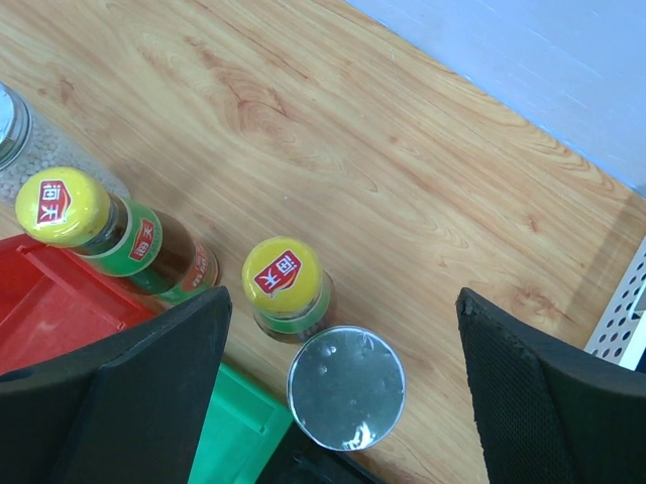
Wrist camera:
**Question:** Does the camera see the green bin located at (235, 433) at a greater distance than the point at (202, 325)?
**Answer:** Yes.

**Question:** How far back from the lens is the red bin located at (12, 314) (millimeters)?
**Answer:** 359 mm.

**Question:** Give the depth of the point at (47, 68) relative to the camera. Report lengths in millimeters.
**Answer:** 415 mm.

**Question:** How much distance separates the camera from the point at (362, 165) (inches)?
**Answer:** 15.5 in.

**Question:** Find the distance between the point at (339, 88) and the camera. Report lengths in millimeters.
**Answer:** 412 mm.

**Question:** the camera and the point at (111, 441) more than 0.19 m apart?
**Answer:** No.

